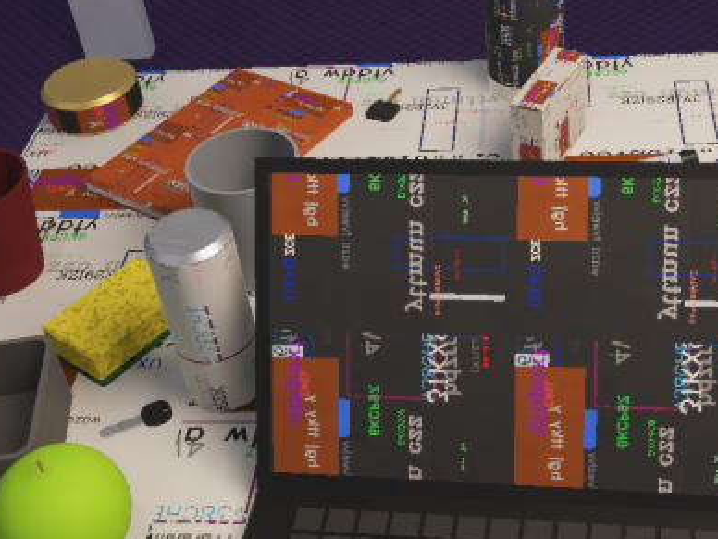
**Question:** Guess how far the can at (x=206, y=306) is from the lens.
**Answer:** 28.3 in.

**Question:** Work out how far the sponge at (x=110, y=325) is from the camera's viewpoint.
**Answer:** 32.2 in.

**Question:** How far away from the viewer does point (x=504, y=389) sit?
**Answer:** 26.6 in.

